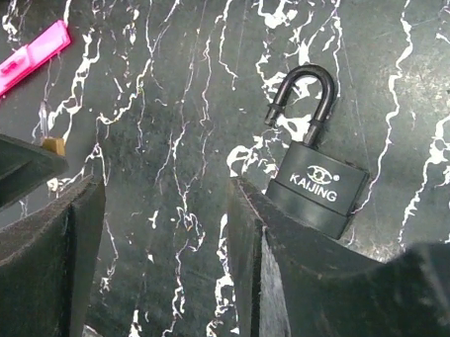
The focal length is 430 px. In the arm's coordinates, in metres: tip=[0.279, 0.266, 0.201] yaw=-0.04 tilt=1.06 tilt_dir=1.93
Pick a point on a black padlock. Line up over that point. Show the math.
Black padlock: at (315, 190)
Where the gripper would land: (306, 173)
Gap right in the picture ≈ 0.005 m
Gap up in the picture ≈ -0.011 m
Picture right, in the arm's axes = (cos(yaw), sin(yaw)) = (cos(-0.04), sin(-0.04)) = (0.999, -0.040)
Picture up, in the arm's axes = (-sin(yaw), cos(yaw)) = (0.040, 0.999)
Move = gap right × picture right + gap up × picture up = 0.005 × (0.999, -0.040) + (-0.011) × (0.040, 0.999) = (0.005, -0.011) m
Goal = tip + move = (0.279, 0.266) + (0.005, -0.011) = (0.284, 0.255) m
Length of the move = √(0.005² + (-0.011)²) = 0.012 m
Lined up to begin with (within 0.02 m)? 0.012 < 0.02, so yes
